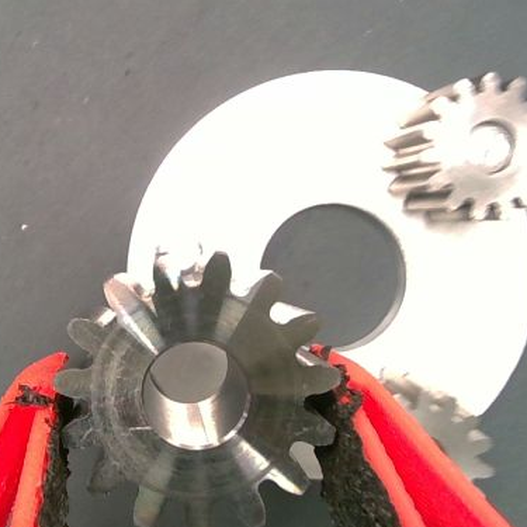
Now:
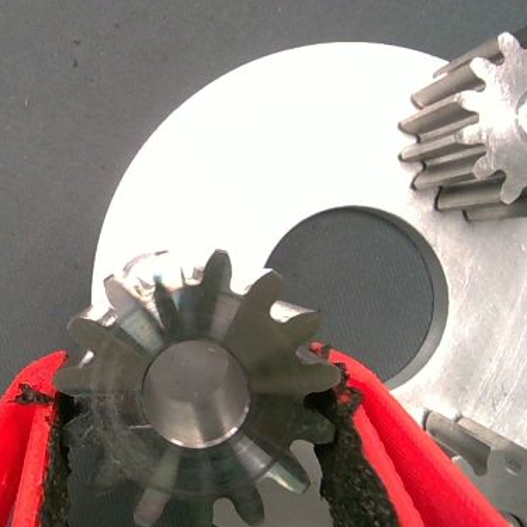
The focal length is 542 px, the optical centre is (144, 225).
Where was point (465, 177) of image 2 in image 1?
[426, 187]
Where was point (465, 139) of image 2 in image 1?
[424, 159]
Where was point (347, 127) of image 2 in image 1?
[341, 139]
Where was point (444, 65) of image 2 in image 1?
[425, 95]
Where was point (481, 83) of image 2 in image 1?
[440, 117]
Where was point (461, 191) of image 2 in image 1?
[424, 197]
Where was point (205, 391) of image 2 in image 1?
moved
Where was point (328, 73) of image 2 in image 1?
[329, 95]
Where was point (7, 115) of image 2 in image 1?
[70, 110]
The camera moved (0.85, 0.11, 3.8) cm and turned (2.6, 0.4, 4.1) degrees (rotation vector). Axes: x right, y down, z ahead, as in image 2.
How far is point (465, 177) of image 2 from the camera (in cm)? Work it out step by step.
In image 1: (426, 187)
Lens distortion: small
Corrected for the turn = (426, 187) rotated by (-2.6, -0.4, -4.1) degrees = (418, 192)
Shift in x = 418 - 465 = -47 px
Pixels from centre = 418 - 144 = 274 px
Depth = (focal length * move right - pixels from centre * move ahead) / shift = (542 * 0.85 - 274 * 3.8) / (-47) = (460.7 - 1041.2) / (-47) = -580.5 / (-47) = 12.4 cm
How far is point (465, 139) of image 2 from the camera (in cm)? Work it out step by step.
In image 1: (424, 159)
Lens distortion: small
Corrected for the turn = (424, 159) rotated by (-2.6, -0.4, -4.1) degrees = (413, 165)
Shift in x = 413 - 465 = -52 px
Pixels from centre = 413 - 144 = 269 px
Depth = (focal length * move right - pixels from centre * move ahead) / shift = (542 * 0.85 - 269 * 3.8) / (-52) = (460.7 - 1022.2) / (-52) = -561.5 / (-52) = 10.8 cm
